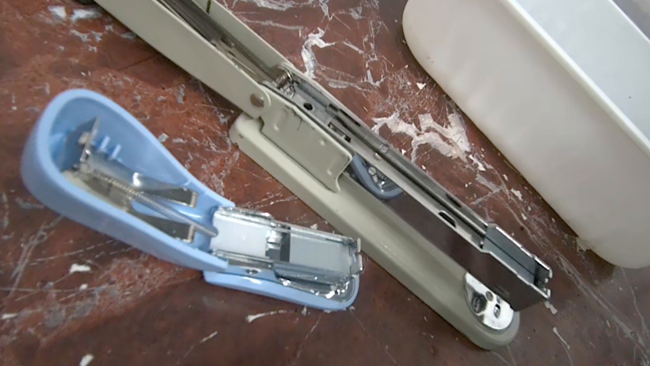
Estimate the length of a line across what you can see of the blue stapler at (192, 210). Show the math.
Actual size ≈ 10.8 cm
Edges: (32, 130), (356, 292)
Size in pixels = √((356 − 32)² + (292 − 130)²) = 362 px
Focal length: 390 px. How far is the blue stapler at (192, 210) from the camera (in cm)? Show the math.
Distance from the camera = focal length × actual size / size in pixels = 390 × 10.8 / 362 = 11.6 cm
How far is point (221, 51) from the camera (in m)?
0.148
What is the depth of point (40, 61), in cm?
14.2
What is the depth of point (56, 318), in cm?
11.1
